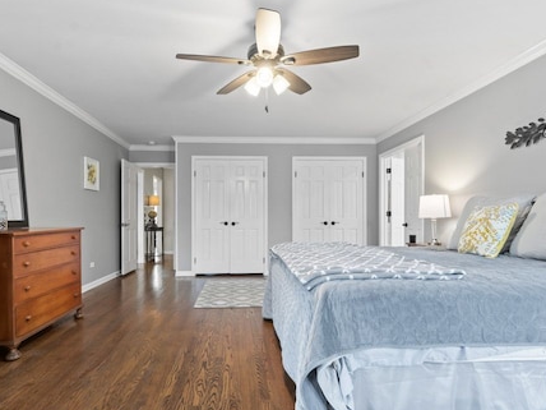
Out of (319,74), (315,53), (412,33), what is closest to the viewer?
(315,53)

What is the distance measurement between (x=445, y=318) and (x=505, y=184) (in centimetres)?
255

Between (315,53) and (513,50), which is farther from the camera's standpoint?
(513,50)

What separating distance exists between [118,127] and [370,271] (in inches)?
190

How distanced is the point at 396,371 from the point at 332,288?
419 millimetres

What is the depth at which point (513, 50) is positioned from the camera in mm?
3086

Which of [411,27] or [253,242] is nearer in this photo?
[411,27]

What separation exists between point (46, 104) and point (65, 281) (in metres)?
2.01

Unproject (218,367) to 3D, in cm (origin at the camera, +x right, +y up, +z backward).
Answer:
(-36, -105, -218)

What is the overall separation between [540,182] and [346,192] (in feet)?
11.0

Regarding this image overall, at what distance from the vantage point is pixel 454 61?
10.9 feet

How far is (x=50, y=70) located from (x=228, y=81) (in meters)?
1.69

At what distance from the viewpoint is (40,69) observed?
10.6ft

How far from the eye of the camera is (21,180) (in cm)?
315

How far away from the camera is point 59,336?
2712 mm

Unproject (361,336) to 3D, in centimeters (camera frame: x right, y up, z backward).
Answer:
(33, -50, -130)

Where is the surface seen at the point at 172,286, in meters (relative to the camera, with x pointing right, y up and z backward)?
(-1.45, -1.18, -4.87)

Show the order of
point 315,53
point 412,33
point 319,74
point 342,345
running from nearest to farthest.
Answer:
1. point 342,345
2. point 315,53
3. point 412,33
4. point 319,74

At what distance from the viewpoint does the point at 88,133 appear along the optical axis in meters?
4.75

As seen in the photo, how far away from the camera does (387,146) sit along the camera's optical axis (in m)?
5.86

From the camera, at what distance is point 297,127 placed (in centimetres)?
542

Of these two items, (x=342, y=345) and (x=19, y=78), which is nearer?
(x=342, y=345)

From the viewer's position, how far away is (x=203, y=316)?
132 inches
